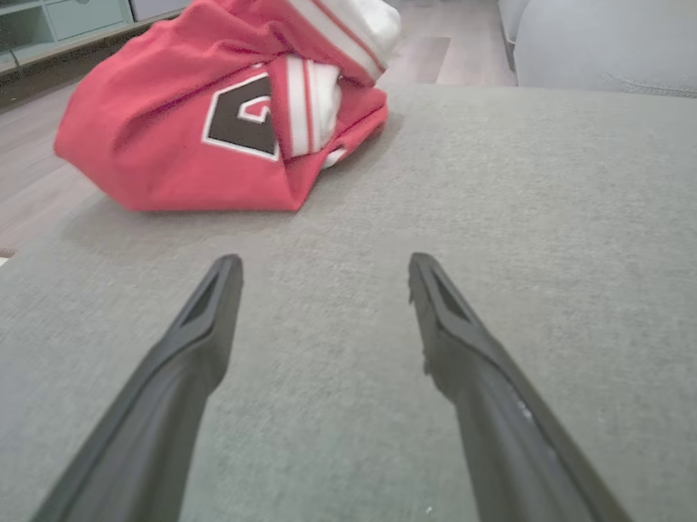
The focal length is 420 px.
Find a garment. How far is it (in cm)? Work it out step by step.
Pixel: (231, 103)
Edges: (167, 21), (316, 175)
Apparent size = √((316 - 167)² + (175 - 21)²) = 214 px
True size ≈ 12.0 cm
Depth = focal length × true size / apparent size = 420 × 12.0 / 214 = 23.6 cm
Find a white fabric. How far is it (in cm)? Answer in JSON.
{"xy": [620, 35], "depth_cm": 67.0}
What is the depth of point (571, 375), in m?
0.158
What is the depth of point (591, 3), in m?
0.885
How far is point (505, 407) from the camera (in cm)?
6.6
